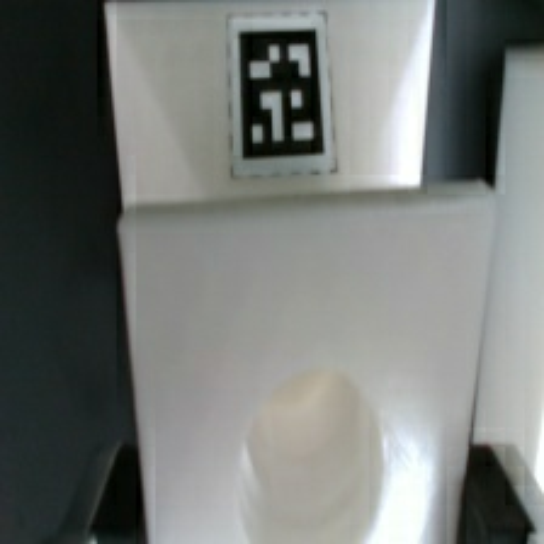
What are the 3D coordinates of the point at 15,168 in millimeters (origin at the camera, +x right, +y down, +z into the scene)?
(-75, -16, 111)

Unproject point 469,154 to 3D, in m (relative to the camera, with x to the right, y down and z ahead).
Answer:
(0.063, -0.021, 0.125)

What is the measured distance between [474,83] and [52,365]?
0.144 meters

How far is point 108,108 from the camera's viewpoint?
110 millimetres

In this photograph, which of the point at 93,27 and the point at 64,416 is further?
the point at 64,416

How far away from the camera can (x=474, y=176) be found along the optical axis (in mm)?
127

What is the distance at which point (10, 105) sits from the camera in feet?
0.353

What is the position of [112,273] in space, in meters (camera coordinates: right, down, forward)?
(-0.051, 0.001, 0.121)

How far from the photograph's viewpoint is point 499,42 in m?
0.118

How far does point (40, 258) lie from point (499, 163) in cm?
14.4

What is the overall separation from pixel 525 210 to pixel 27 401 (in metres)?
0.158

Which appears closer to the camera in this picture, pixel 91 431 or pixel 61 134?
pixel 61 134

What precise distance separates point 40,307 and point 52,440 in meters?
0.028

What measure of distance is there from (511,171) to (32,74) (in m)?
0.140

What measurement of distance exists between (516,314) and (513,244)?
12mm

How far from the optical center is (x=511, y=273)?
11.9 cm

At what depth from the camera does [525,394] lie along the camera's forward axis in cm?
11.6

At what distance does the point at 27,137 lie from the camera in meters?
0.110

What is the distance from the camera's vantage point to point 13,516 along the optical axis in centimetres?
13.5

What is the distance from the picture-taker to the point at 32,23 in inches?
4.11
